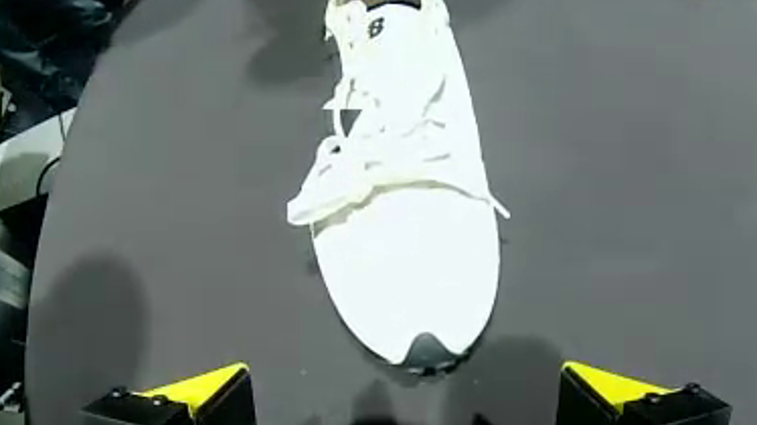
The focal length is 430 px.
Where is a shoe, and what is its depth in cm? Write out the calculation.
Location: (393, 203)
Endpoints: (307, 176), (476, 126)
Apparent size = sqrt((476 - 307)**2 + (176 - 126)**2) = 176 px
Real size ~ 8.9 cm
Depth = focal length * real size / apparent size = 430 * 8.9 / 176 = 21.7 cm
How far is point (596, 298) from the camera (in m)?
0.241
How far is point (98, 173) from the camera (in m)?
0.316
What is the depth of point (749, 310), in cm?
22.3
